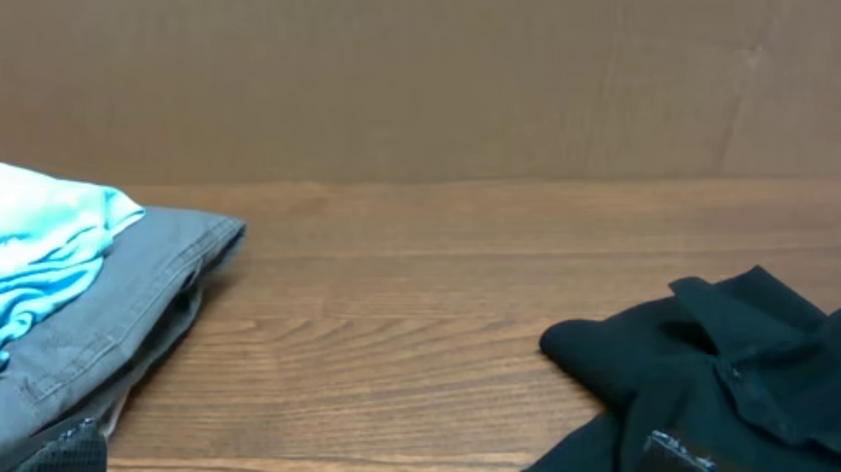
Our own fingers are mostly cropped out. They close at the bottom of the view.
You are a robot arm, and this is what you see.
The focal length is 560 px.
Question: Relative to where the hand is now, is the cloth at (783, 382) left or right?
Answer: Right

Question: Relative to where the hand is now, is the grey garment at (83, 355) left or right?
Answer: Left

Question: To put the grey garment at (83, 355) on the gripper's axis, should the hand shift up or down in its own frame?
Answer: Down

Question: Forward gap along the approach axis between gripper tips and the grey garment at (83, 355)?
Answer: ~6.3 in

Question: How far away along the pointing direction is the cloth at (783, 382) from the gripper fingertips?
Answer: ~7.2 in

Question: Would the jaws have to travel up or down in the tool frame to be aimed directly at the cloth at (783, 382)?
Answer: Down

